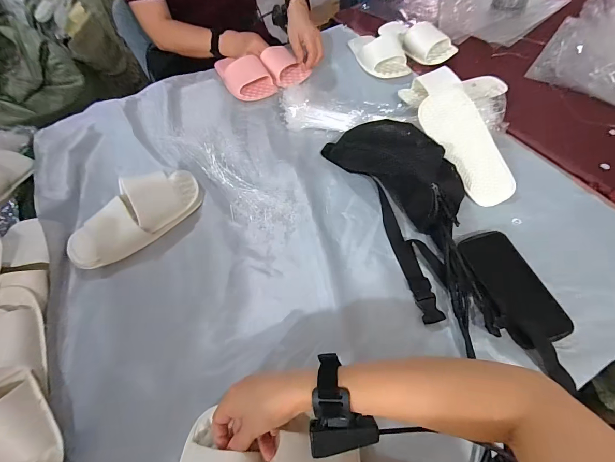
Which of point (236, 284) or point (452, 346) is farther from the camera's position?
point (236, 284)

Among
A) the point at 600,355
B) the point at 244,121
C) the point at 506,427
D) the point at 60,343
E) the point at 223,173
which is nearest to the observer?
the point at 506,427

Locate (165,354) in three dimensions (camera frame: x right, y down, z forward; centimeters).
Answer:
(-20.0, 17.3, 44.9)

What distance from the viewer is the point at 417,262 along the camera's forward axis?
1.598 feet

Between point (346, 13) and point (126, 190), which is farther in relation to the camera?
point (346, 13)

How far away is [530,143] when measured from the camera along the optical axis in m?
0.610

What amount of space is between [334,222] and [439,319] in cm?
21.8

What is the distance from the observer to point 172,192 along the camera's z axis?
1.866 feet

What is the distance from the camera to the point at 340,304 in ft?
1.499

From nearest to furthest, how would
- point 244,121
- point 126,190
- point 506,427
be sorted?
1. point 506,427
2. point 126,190
3. point 244,121

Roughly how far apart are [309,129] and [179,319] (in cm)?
43.6

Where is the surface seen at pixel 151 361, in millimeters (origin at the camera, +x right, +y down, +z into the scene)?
(-216, 181, 443)

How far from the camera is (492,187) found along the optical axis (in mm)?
535

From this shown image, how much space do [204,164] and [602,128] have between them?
0.764 metres

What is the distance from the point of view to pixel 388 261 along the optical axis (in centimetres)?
49.4

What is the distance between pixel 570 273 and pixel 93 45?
1946mm

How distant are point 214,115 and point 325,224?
391mm

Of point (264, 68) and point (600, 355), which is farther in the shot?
point (264, 68)

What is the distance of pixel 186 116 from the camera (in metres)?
0.723

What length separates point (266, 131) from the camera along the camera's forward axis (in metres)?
0.684

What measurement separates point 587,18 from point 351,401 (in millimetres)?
932

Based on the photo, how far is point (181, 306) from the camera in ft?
1.575

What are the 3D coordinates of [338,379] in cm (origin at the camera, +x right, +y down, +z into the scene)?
(3.0, 14.2, 30.7)
